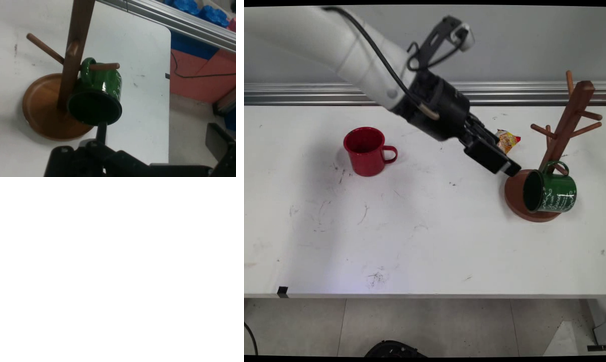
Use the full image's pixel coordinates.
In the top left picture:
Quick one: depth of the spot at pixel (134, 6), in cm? 88.1 centimetres.
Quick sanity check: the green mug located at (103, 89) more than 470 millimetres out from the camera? No.
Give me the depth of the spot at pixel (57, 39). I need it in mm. 563 millimetres.
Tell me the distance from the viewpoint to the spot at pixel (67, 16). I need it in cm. 62.0 centimetres.
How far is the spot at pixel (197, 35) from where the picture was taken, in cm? 96.2 centimetres.
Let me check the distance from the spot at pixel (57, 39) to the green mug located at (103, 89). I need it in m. 0.278 metres.
